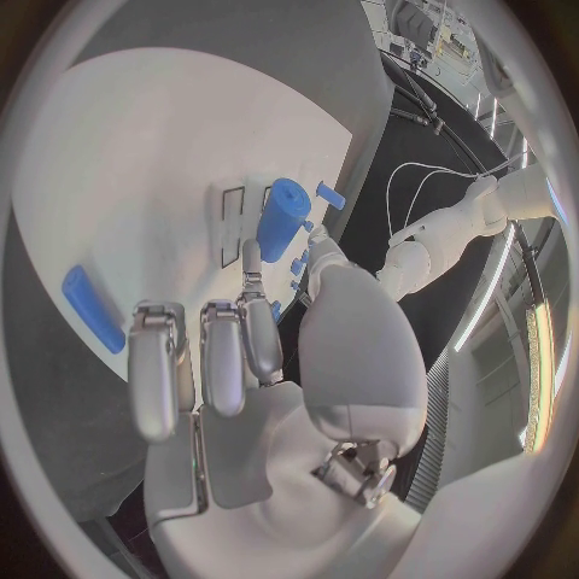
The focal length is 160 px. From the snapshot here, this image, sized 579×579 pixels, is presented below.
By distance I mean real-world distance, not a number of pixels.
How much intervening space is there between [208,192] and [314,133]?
0.436ft

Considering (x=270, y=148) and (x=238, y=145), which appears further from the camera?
(x=270, y=148)

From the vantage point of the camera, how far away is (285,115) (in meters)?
0.106

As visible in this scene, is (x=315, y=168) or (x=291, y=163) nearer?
(x=291, y=163)

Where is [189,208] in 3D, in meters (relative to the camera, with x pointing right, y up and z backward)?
(-0.059, 0.040, -0.088)

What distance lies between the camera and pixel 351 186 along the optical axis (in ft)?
1.369

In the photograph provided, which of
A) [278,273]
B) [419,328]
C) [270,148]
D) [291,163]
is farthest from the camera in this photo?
[419,328]

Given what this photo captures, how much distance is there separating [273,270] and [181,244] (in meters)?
0.159

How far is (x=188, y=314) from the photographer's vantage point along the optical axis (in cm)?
13.7

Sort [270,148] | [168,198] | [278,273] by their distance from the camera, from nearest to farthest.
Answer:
1. [168,198]
2. [270,148]
3. [278,273]

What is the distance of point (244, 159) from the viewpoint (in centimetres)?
10.2

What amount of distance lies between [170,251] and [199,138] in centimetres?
5.9

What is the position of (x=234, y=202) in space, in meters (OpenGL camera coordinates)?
(-0.034, 0.048, -0.104)

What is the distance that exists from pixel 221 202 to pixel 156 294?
69mm

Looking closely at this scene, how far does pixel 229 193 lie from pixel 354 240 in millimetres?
722

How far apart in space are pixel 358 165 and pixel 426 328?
0.935 m

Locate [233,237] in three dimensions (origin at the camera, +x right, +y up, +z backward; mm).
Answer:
(-40, 32, -123)

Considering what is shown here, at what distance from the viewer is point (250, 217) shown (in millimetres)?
127

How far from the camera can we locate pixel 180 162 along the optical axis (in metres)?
0.068

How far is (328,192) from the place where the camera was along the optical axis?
0.209 metres

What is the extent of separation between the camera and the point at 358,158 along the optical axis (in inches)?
13.50

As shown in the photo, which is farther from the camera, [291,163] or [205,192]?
[291,163]

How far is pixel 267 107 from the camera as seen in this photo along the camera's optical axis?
9.0 centimetres
